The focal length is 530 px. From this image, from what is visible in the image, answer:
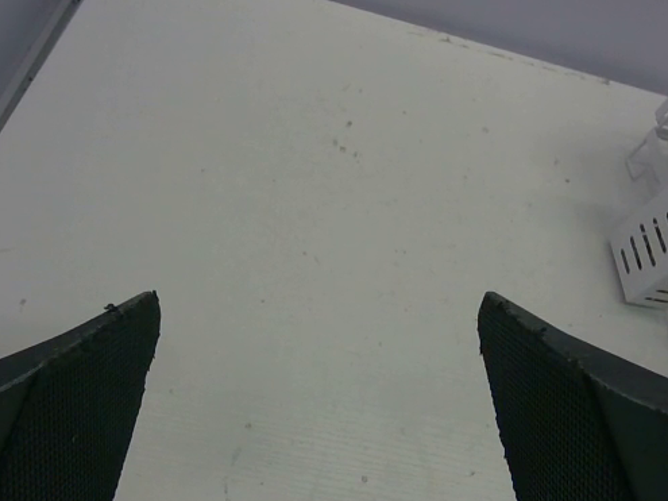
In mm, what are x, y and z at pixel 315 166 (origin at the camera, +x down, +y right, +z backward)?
(-83, -18, -519)

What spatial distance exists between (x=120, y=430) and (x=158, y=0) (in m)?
0.588

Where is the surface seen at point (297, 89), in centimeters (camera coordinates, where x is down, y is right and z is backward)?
(-17.4, -3.9, -56.7)

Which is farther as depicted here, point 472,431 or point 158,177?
point 158,177

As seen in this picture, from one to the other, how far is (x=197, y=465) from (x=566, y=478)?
322 millimetres

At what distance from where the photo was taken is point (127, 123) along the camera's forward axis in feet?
1.629

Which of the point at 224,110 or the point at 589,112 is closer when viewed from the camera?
the point at 224,110

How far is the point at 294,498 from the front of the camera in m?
0.367

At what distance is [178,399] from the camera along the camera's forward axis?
38.3cm

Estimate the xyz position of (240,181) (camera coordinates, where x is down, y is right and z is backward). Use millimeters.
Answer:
(-64, -86, -491)

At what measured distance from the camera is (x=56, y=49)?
1.721ft

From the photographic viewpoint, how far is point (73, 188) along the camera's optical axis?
0.450 metres

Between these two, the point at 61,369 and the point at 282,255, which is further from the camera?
the point at 282,255

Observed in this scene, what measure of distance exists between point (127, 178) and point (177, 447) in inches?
9.26

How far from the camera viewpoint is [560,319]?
49.2cm

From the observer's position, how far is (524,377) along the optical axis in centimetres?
11.2

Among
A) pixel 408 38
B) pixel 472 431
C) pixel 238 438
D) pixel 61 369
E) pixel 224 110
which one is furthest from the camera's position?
pixel 408 38

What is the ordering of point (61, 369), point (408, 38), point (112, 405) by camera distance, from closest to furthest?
point (61, 369)
point (112, 405)
point (408, 38)

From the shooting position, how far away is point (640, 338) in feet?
1.640

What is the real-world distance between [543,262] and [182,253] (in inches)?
13.55

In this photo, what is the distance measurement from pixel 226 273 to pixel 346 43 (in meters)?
0.339

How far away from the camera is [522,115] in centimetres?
62.8

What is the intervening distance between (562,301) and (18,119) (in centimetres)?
53.3
